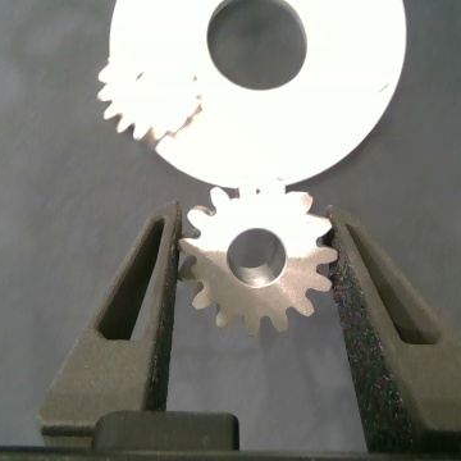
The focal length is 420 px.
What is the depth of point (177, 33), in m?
0.195
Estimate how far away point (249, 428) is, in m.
0.215
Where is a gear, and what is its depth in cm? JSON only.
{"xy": [252, 293], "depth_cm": 10.9}
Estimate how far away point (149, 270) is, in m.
0.099
